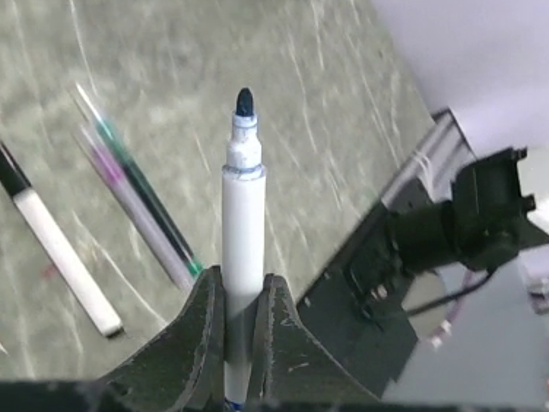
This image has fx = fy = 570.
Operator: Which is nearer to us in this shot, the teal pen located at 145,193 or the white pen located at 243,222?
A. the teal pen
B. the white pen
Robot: B. the white pen
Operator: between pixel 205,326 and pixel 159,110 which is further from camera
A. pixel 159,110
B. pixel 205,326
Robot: A. pixel 159,110
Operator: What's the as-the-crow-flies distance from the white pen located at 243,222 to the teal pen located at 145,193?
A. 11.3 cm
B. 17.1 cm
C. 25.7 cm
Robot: C. 25.7 cm
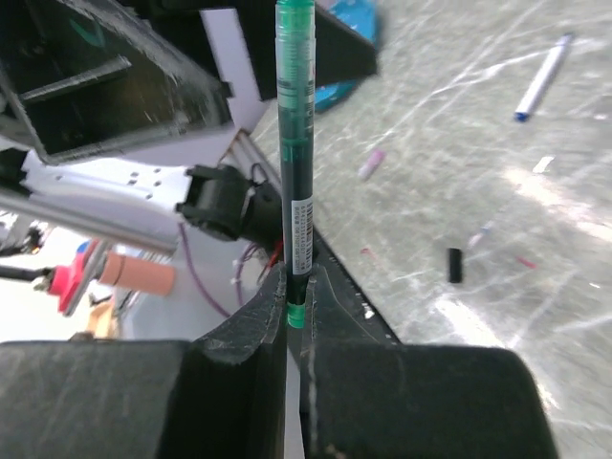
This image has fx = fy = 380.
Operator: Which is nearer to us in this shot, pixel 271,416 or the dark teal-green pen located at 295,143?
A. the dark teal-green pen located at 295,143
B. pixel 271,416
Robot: B. pixel 271,416
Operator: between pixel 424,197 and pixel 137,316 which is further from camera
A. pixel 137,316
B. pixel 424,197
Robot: A. pixel 137,316
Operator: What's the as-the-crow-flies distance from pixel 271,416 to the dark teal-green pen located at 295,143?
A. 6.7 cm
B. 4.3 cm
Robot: A. 6.7 cm
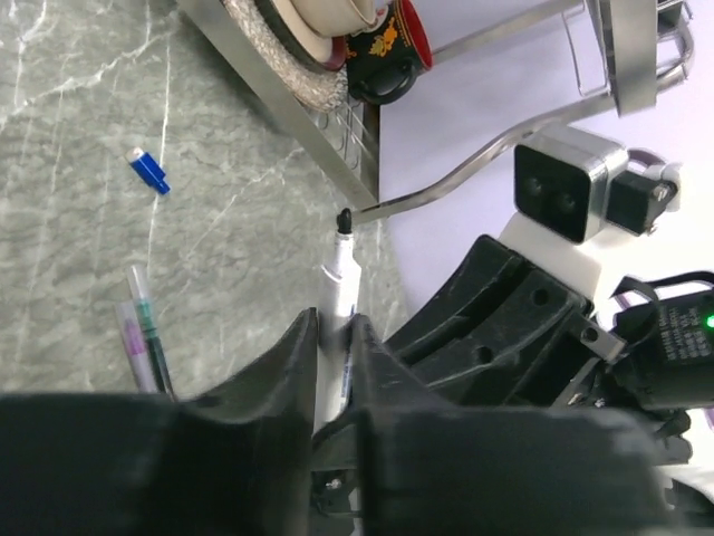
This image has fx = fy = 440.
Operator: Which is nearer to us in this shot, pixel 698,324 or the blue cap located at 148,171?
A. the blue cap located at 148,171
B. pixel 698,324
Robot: B. pixel 698,324
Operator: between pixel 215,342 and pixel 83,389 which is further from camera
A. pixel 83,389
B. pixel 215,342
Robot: B. pixel 215,342
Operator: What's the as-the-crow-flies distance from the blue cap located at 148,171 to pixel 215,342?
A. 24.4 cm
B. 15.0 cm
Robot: B. 15.0 cm
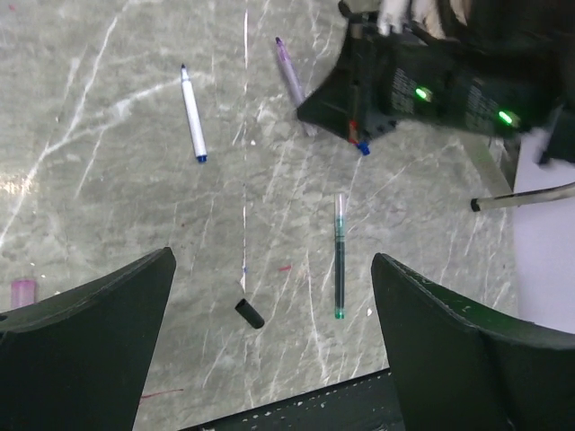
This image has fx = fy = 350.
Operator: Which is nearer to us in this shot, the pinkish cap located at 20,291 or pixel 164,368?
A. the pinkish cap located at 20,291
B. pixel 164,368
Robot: A. the pinkish cap located at 20,291
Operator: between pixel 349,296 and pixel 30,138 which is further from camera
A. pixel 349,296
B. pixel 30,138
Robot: A. pixel 349,296
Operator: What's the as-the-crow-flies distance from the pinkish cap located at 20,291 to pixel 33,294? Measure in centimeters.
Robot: 0.8 cm.
